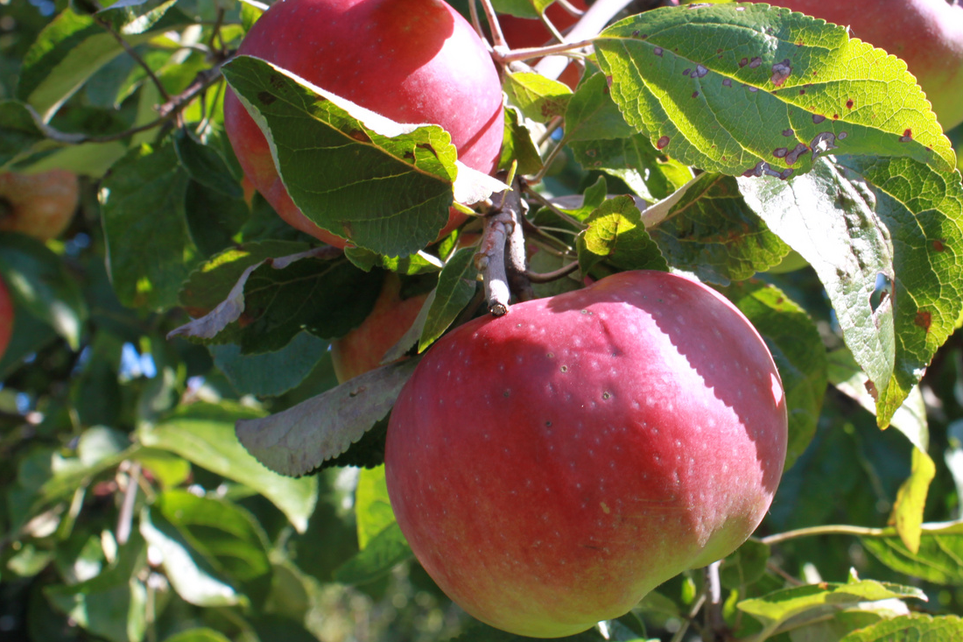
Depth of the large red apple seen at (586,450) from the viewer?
0.227 m
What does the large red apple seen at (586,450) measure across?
0.076 m
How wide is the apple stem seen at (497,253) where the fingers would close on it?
0.005 m
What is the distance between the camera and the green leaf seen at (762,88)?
0.239 m
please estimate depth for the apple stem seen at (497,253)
0.247 m
